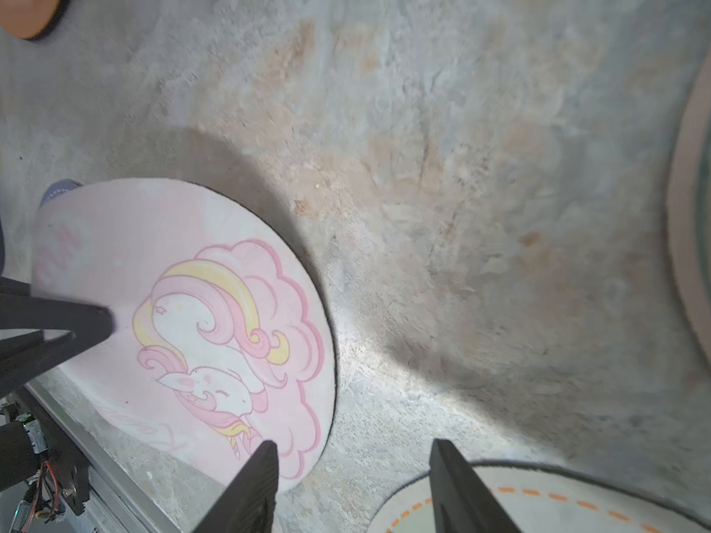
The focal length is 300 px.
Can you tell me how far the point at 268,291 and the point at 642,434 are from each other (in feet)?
0.493

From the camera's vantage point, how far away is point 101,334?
0.573 ft

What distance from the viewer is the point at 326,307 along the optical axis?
0.465 feet

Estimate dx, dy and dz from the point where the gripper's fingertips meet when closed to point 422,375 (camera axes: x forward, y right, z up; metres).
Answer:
(0.028, 0.026, 0.011)

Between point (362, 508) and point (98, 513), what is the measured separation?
13.65 inches

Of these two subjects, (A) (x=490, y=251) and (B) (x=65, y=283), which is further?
(B) (x=65, y=283)

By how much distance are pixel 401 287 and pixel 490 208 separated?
0.043 m

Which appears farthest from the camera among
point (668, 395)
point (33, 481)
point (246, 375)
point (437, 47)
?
point (33, 481)

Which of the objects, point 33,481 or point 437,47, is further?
point 33,481

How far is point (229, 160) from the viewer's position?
0.162m

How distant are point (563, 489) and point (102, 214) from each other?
239 mm

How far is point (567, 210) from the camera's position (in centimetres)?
9.3

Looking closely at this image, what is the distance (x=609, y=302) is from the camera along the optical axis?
9.0 centimetres

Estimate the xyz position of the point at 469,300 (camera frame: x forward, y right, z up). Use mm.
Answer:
(110, 42, -12)

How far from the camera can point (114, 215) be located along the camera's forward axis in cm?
16.3

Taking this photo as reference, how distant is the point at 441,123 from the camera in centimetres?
10.8

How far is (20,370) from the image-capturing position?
14.9cm

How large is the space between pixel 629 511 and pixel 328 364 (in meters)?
0.116

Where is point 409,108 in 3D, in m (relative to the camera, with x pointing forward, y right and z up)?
(0.113, 0.020, 0.055)

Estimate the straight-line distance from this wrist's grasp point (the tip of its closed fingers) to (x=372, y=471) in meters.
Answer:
0.059

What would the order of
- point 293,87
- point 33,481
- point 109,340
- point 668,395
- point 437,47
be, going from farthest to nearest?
point 33,481 > point 109,340 > point 293,87 > point 437,47 > point 668,395

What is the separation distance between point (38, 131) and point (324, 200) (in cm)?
31.5

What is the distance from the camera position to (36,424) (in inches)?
13.42

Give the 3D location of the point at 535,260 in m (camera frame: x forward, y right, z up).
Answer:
(0.098, 0.060, 0.002)

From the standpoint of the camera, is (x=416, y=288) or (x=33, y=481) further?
(x=33, y=481)

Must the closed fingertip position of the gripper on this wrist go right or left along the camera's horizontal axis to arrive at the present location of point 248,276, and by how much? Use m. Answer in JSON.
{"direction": "left", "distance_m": 0.057}

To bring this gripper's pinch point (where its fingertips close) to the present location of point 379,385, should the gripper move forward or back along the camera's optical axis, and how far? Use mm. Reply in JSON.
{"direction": "forward", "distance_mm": 39}
